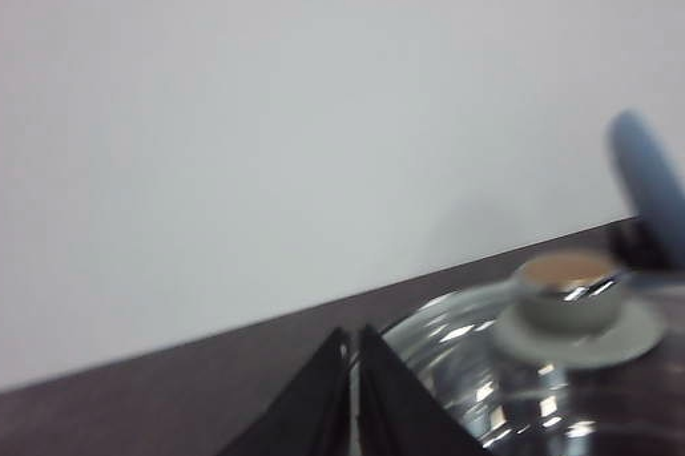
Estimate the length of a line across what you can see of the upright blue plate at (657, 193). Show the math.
True span ~ 4.8 cm
Edges: (634, 214), (683, 186)
Apparent span = sqrt((683 - 634)**2 + (214 - 186)**2) = 56 px
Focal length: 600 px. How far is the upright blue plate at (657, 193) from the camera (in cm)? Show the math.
Distance from the camera = focal length * true span / apparent span = 600 * 4.8 / 56 = 51.4 cm
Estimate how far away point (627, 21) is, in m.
0.828
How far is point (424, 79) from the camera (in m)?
0.780
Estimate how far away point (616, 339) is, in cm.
25.6
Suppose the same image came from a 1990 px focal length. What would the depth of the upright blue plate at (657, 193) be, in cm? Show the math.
Distance from the camera = focal length * true span / apparent span = 1990 * 4.8 / 56 = 170.6 cm
